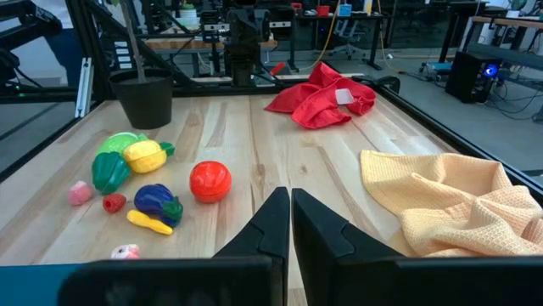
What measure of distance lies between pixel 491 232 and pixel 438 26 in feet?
18.127

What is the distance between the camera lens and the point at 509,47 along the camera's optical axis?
3284mm

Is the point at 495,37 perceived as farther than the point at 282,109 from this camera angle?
Yes

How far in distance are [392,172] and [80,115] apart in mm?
653

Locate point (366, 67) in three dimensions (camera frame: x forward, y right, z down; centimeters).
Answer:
(409.1, 144.0, -124.6)

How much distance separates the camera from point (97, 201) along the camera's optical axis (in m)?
0.363

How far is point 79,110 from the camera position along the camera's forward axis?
0.623m

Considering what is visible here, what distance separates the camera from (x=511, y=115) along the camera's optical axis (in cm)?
277.3

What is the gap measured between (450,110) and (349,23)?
91.31 inches

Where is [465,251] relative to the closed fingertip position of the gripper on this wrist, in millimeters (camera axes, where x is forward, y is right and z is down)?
(130, 161, 68)

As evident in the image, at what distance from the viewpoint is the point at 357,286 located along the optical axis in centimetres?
5.2

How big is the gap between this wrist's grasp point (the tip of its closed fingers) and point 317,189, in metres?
0.283

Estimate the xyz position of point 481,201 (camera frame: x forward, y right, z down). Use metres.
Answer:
(0.308, 0.239, 0.056)

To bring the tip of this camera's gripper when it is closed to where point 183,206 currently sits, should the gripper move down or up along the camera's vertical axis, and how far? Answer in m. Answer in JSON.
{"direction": "down", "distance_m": 0.051}

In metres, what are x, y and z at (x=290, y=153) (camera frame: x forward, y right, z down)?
(0.472, 0.037, 0.003)

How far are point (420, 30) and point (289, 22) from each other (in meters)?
5.074

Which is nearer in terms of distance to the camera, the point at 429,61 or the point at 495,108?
the point at 495,108

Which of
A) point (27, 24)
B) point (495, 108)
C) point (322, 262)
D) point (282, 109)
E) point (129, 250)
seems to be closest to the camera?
point (322, 262)

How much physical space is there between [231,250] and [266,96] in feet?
2.234

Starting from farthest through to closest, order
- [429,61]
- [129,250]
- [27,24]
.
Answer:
1. [429,61]
2. [27,24]
3. [129,250]

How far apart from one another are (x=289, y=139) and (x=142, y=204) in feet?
0.914

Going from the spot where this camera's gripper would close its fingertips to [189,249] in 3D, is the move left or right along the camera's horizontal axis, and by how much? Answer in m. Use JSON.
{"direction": "left", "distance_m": 0.095}

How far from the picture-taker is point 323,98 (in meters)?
0.608

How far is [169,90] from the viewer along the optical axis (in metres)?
0.549

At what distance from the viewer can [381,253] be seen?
0.200ft

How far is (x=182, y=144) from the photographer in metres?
0.501

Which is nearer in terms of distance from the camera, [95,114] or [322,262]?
[322,262]
